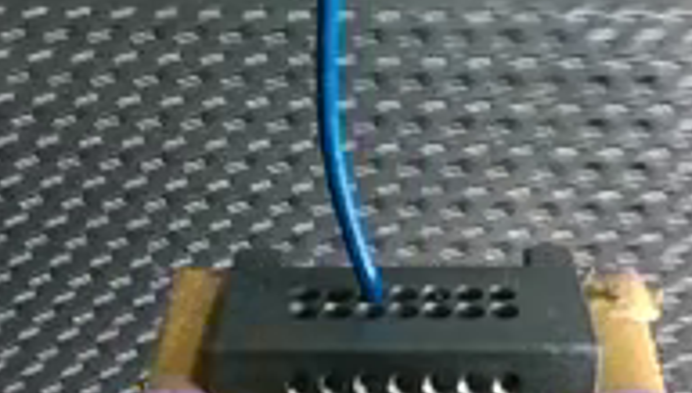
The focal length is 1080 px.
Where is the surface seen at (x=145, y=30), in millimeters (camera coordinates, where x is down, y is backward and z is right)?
(-74, -485, -89)

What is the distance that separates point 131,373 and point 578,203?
237 mm

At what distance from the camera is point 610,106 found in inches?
18.34

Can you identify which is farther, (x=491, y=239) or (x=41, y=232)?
(x=41, y=232)

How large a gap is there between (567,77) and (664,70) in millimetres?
41

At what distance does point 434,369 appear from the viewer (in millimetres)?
111

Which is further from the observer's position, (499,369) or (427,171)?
(427,171)

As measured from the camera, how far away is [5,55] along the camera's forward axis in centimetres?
49.9

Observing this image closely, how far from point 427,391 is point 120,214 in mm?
424

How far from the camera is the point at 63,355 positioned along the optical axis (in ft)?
1.813

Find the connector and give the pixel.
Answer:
[401, 322]

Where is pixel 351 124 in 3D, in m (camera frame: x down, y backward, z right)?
(-0.032, -0.486, 0.002)

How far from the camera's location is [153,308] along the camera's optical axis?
535mm

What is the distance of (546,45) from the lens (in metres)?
0.460

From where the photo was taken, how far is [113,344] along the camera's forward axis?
1.792ft

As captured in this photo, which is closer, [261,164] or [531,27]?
[531,27]

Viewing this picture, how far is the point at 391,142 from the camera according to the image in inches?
19.18

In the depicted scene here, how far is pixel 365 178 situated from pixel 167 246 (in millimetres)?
103
